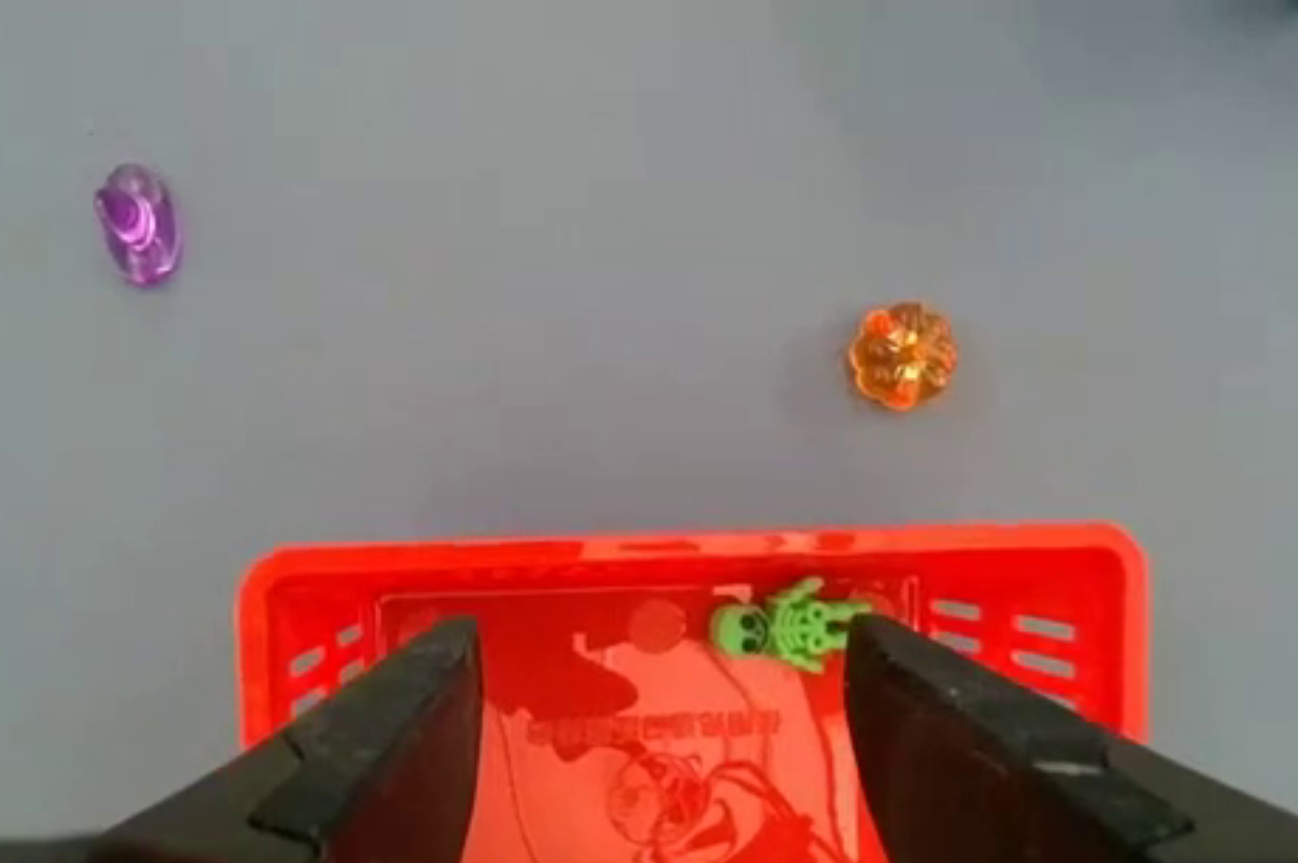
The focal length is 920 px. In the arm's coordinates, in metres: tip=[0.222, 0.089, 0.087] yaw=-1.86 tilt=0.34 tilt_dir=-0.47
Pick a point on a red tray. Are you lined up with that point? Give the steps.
Red tray: at (672, 565)
Spot straight below the gripper: (614, 586)
Gap right in the picture ≈ 0.007 m
Gap up in the picture ≈ 0.006 m
Picture right, in the arm's axes = (cos(yaw), sin(yaw)) = (cos(-1.86), sin(-1.86)) = (-0.285, -0.958)
Picture up, in the arm's axes = (-sin(yaw), cos(yaw)) = (0.958, -0.285)
Move = gap right × picture right + gap up × picture up = 0.007 × (-0.285, -0.958) + 0.006 × (0.958, -0.285) = (0.004, -0.008) m
Goal = tip + move = (0.222, 0.089) + (0.004, -0.008) = (0.226, 0.081) m
Distance to move = √(0.004² + (-0.008)²) = 0.009 m
Lined up (within 0.02 m)? 0.009 < 0.02, so yes
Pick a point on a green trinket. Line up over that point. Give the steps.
Green trinket: at (785, 627)
Spot straight below the gripper: (614, 586)
Gap right in the picture ≈ 0.037 m
Gap up in the picture ≈ -0.010 m
Picture right, in the arm's axes = (cos(yaw), sin(yaw)) = (cos(-1.86), sin(-1.86)) = (-0.285, -0.958)
Picture up, in the arm's axes = (-sin(yaw), cos(yaw)) = (0.958, -0.285)
Move = gap right × picture right + gap up × picture up = 0.037 × (-0.285, -0.958) + (-0.010) × (0.958, -0.285) = (-0.020, -0.033) m
Goal = tip + move = (0.222, 0.089) + (-0.020, -0.033) = (0.202, 0.056) m
Distance to move = √((-0.020)² + (-0.033)²) = 0.039 m
Already lined up (within 0.02 m)? 0.039 ≥ 0.02, so no
